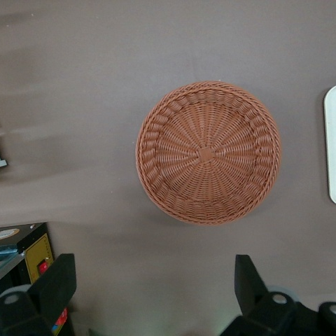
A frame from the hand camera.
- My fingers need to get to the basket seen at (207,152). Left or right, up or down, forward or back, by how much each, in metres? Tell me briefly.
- That's 0.081 m right, 0.023 m up and 0.435 m forward.
